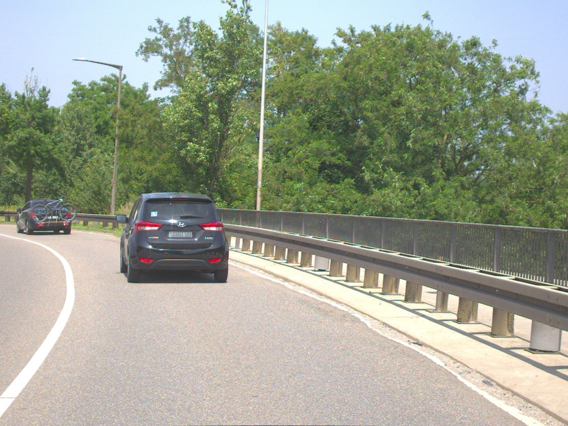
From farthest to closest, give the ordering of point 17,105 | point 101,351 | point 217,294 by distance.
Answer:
1. point 17,105
2. point 217,294
3. point 101,351

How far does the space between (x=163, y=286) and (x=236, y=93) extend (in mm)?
29754

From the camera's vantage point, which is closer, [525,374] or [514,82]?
[525,374]

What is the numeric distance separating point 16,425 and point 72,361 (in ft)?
10.6

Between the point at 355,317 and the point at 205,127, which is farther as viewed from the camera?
the point at 205,127

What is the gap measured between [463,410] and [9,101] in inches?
2489

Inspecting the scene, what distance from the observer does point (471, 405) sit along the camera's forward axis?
892 centimetres

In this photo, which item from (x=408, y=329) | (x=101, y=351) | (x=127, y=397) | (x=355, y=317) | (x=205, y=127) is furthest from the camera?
(x=205, y=127)

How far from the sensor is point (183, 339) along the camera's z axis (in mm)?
12956

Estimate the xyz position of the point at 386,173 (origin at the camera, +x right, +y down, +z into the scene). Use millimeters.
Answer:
(3493, -1353, 41631)

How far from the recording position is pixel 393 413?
8.71 metres

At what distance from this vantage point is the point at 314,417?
842cm

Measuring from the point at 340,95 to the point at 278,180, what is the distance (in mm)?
6311

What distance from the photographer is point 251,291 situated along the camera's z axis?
781 inches

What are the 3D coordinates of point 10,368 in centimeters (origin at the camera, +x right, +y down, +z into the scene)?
(-240, 135, 1063)

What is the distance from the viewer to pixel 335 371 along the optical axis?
10.8 m

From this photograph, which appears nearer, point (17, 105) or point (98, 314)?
point (98, 314)

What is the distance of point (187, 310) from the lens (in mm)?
16199

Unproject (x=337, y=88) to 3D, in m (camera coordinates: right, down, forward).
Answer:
(1.95, -4.46, 43.94)

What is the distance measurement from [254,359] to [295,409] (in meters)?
2.67

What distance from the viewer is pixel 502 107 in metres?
42.9

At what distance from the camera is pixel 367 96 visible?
46.3 meters

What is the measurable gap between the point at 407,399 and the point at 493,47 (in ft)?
120
